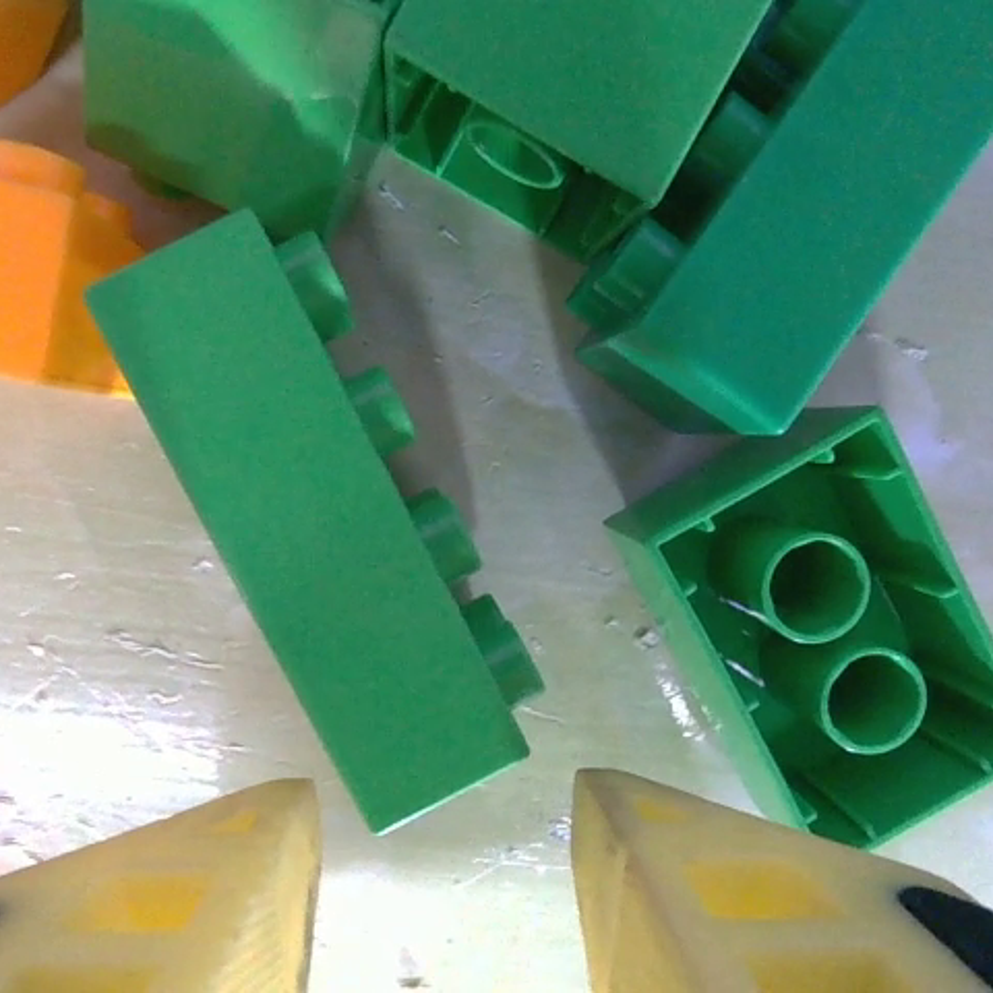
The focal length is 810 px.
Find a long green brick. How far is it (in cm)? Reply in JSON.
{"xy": [315, 518], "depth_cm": 8.3}
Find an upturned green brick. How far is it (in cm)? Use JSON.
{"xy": [822, 629], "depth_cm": 9.6}
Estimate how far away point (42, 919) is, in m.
0.06
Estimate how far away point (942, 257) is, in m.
0.11
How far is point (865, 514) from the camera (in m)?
0.10
